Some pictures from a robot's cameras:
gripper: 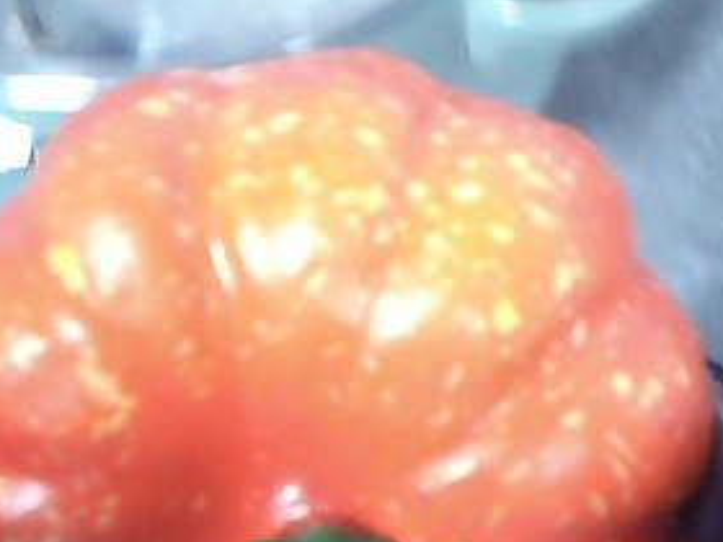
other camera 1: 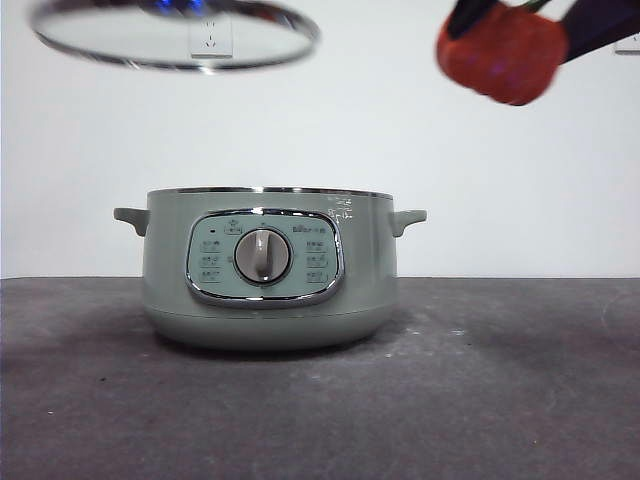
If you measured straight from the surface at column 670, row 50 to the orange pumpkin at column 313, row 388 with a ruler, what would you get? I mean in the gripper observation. 13.9 inches
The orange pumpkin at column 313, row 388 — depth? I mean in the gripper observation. 3.7 inches
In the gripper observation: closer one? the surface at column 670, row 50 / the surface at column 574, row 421 The surface at column 574, row 421
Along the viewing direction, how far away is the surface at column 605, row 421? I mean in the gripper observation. 3.8 inches
